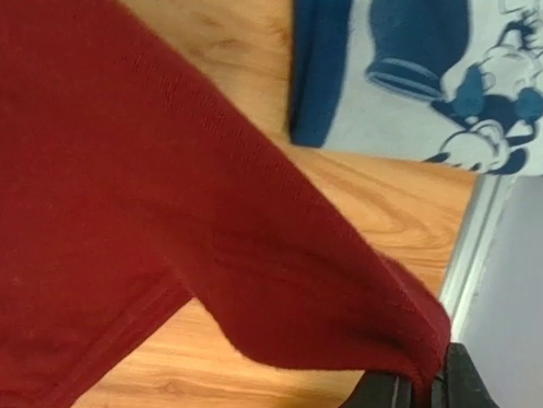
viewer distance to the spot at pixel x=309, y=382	39.8 centimetres
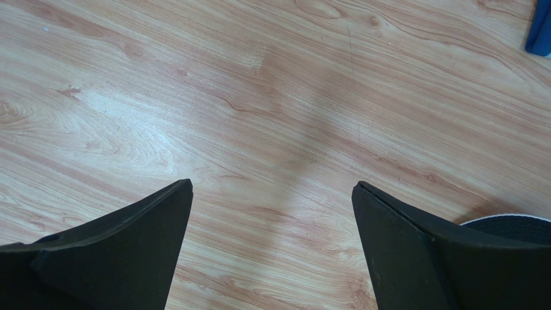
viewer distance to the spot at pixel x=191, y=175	27.9 centimetres
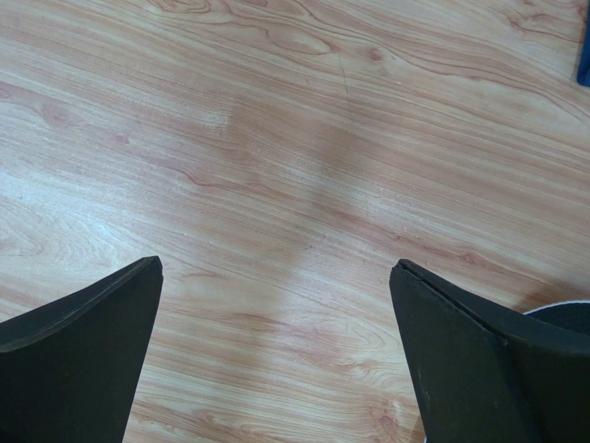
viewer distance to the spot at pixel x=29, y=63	25.9 centimetres
